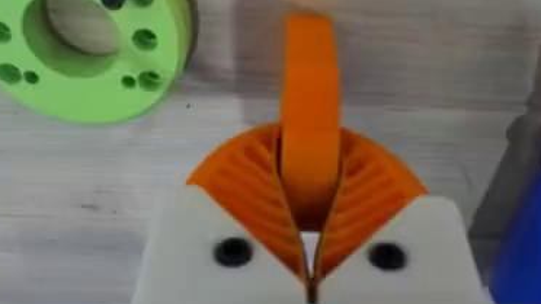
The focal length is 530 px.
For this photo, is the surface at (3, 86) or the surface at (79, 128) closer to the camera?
Depth-wise, of the surface at (3, 86) and the surface at (79, 128), the nearer is the surface at (3, 86).
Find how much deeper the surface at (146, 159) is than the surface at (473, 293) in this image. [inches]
The surface at (146, 159) is farther from the camera than the surface at (473, 293) by 6 inches.
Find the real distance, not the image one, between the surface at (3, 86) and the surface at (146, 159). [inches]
The straight-line distance between the surface at (3, 86) and the surface at (146, 159) is 3 inches.
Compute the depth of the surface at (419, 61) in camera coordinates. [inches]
The camera's distance to the surface at (419, 61) comes out to 9 inches.
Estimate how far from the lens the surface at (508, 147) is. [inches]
In camera coordinates, the surface at (508, 147) has a depth of 10 inches.
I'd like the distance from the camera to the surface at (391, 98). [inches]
The distance between the lens and the surface at (391, 98) is 10 inches.
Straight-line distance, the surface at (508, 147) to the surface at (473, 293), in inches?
The surface at (473, 293) lies at a distance from the surface at (508, 147) of about 7 inches.
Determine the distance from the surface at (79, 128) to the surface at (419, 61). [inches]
Measured in 3D, the distance from the surface at (79, 128) to the surface at (419, 61) is 7 inches.
